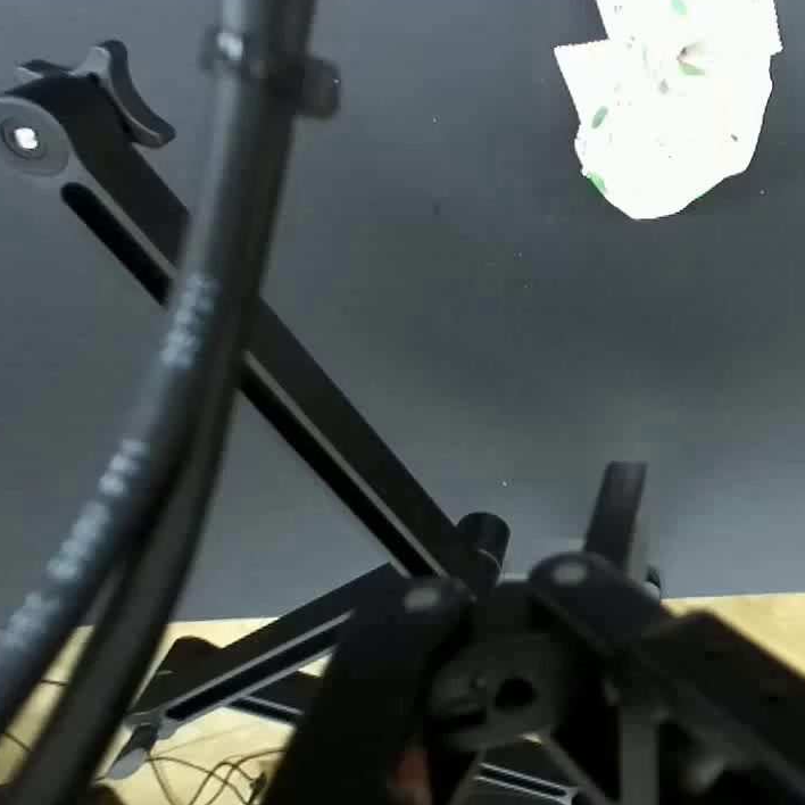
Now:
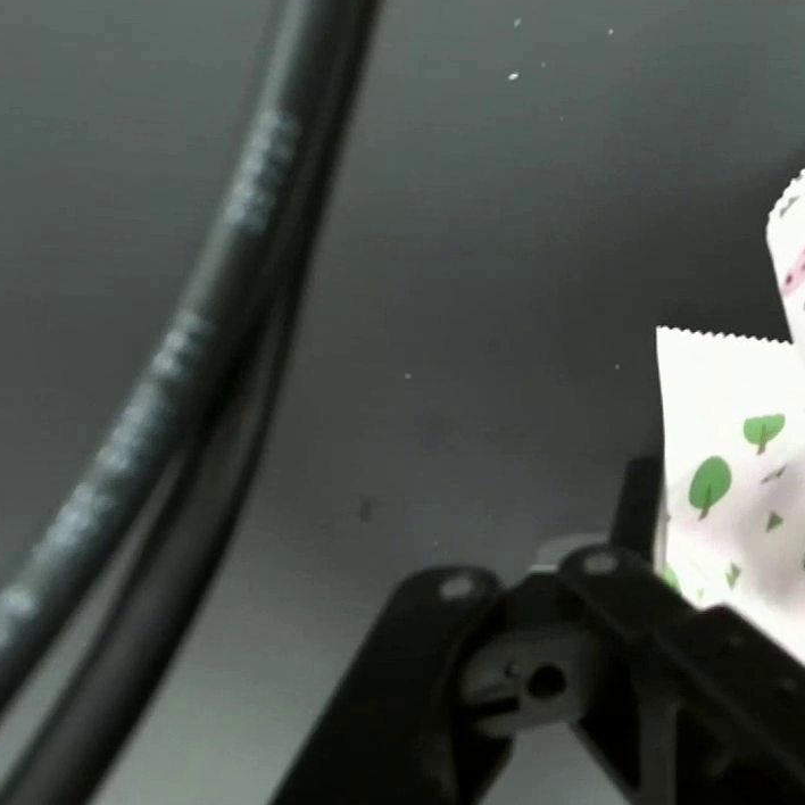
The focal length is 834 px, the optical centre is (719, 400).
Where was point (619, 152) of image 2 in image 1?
out of view
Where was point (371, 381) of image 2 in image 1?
[415, 130]
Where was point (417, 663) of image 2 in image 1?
on the gripper
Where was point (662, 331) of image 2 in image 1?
[558, 51]
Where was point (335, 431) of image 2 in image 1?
[406, 167]
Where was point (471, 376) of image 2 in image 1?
[467, 111]
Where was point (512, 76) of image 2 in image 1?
out of view
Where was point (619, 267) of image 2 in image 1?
[523, 20]
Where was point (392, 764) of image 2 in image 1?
on the gripper
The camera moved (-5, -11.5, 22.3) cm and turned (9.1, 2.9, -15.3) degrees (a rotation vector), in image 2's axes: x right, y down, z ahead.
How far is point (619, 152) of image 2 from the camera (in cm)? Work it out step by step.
In image 1: out of view, so can't triangulate
Depth ≈ 23.0 cm
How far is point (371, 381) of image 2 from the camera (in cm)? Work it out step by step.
In image 1: (415, 130)
Lens distortion: small
With the camera's turn undone = (415, 130) rotated by (-9.1, -2.9, 15.3) degrees = (445, 192)
Parallax in y = 192 − 381 = -189 px
Pixels from centre = 192 − 400 = -208 px
Depth = (focal length × move down − pixels from centre × move ahead) ÷ parallax = (834 × (-11.5) − (-208) × 22.3) ÷ (-189) = (-9591 − (-4638.4)) ÷ (-189) = -4952.6 ÷ (-189) = 26.2 cm
